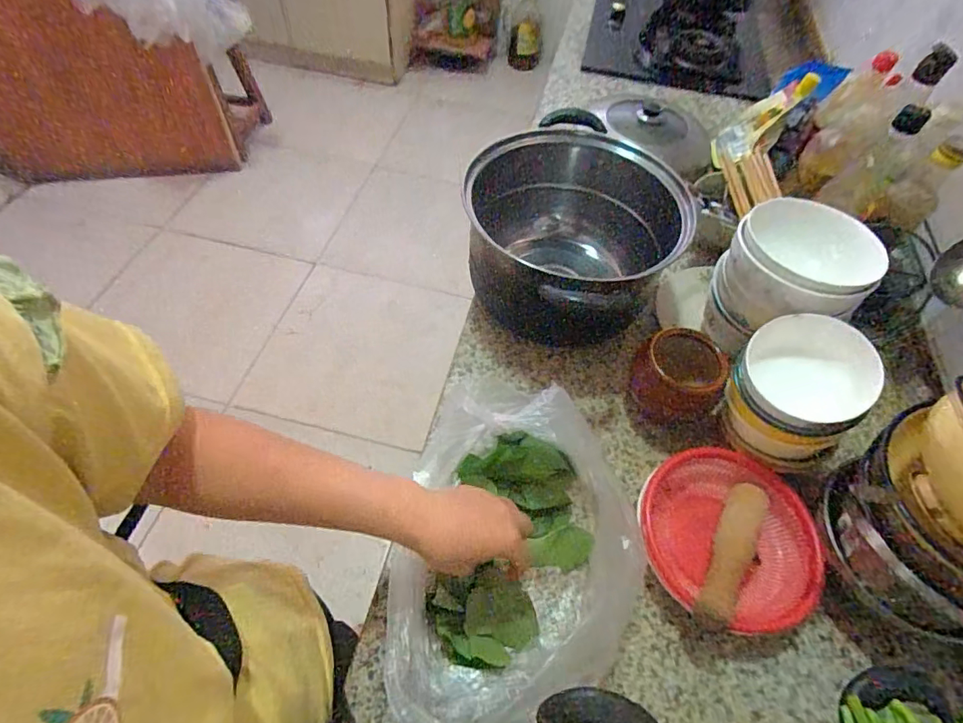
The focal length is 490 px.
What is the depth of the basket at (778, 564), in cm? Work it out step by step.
Endpoints: (734, 451), (734, 633)
Actual size: about 18.8 cm
Size in the image = 633 - 451 = 182 px
Distance from the camera = focal length * actual size / size in the image = 490 * 18.8 / 182 = 50.6 cm
